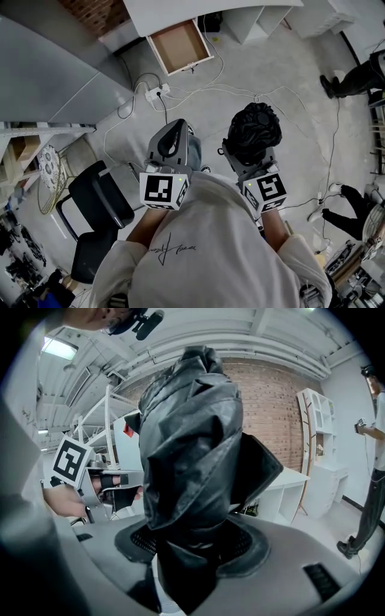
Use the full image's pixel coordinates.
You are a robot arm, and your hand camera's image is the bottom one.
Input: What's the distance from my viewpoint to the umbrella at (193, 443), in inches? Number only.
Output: 2.4
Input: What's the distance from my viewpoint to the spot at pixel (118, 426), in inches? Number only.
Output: 28.2
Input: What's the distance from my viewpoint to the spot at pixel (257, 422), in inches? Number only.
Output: 41.0
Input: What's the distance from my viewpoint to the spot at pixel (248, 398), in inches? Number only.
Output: 38.6
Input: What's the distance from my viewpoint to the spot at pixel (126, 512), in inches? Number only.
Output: 35.2
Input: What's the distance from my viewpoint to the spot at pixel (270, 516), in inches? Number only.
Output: 31.8
